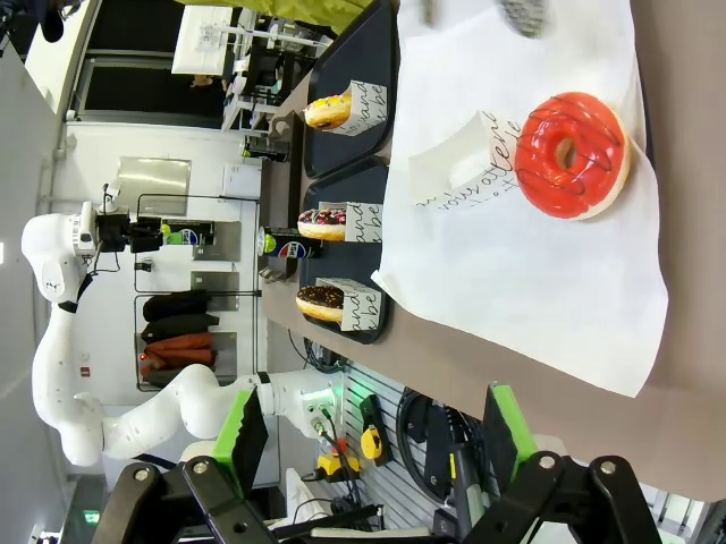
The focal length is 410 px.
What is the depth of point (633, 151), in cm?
22.0
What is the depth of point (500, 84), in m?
0.324
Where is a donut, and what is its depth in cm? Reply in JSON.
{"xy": [573, 146], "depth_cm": 25.0}
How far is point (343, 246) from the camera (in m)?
0.666
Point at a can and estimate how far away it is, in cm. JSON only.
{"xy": [276, 243], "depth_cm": 70.2}
